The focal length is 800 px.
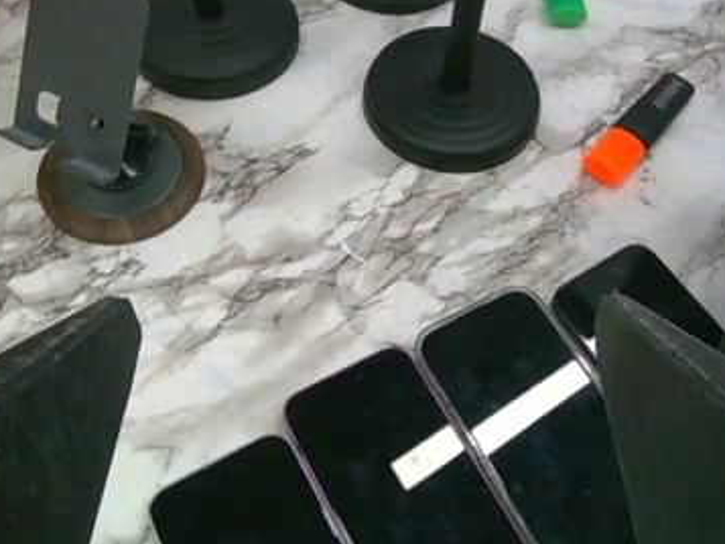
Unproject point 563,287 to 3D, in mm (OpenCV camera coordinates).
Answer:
(110, 8, 433)

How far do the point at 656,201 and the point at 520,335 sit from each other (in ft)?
0.44

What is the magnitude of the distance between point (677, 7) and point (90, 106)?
1.369ft

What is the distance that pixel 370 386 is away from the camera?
1.306 ft

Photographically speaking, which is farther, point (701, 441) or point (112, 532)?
point (112, 532)

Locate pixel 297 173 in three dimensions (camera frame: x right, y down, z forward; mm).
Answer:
(-38, -59, 473)

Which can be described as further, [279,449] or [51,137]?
[51,137]

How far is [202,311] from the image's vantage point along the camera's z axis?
1.401 ft

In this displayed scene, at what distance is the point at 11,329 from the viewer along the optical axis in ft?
1.37

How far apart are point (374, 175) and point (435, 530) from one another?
0.677 ft

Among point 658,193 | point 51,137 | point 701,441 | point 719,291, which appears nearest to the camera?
point 701,441

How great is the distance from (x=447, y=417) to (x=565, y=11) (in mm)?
303

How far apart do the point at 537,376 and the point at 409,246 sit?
0.10 meters

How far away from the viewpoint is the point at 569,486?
378 millimetres

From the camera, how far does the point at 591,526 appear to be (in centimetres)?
36.9

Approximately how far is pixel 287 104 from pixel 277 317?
14.9 centimetres

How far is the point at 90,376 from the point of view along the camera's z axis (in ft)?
0.43

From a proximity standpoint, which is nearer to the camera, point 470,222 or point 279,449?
point 279,449

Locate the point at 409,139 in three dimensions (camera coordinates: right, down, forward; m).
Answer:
(0.028, -0.080, 0.471)

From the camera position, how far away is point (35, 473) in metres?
0.11

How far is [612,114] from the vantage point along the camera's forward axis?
50.5cm

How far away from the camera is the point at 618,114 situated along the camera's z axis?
0.51 metres

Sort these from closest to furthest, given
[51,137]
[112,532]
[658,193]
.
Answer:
1. [112,532]
2. [51,137]
3. [658,193]
